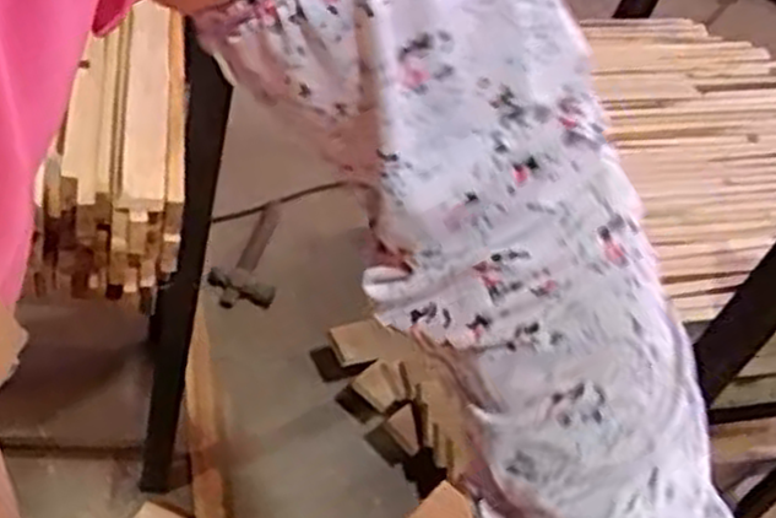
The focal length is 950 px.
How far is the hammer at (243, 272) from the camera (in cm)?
163.9
